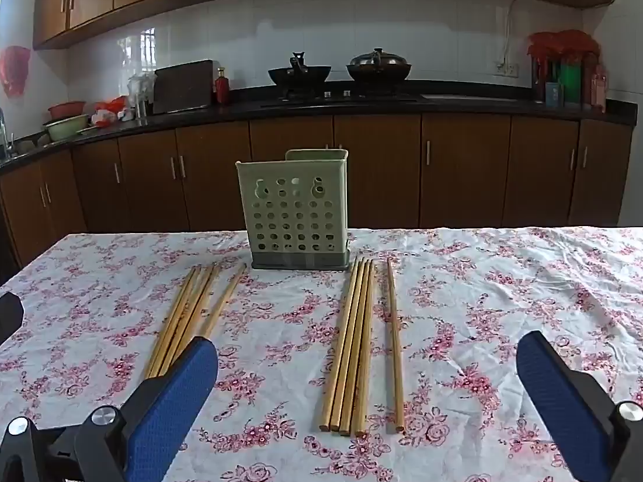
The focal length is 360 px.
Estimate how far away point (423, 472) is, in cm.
20.1
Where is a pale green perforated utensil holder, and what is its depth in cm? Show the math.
Position in the image: (299, 217)
Edges: (243, 211), (346, 209)
Apparent size = √((346 − 243)² + (211 − 209)²) = 103 px
Physical size ≈ 12.9 cm
Depth = focal length × physical size ÷ apparent size = 360 × 12.9 ÷ 103 = 45.1 cm
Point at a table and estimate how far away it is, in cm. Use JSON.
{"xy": [602, 322], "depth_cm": 32.4}
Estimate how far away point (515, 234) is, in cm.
55.6
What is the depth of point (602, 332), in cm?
31.2
